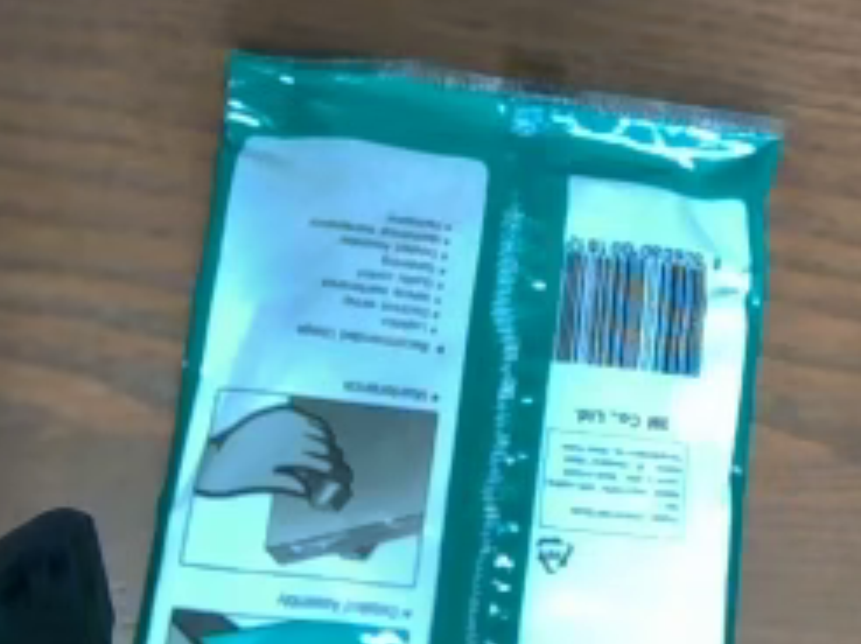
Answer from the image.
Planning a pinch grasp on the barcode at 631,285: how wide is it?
3 cm wide.
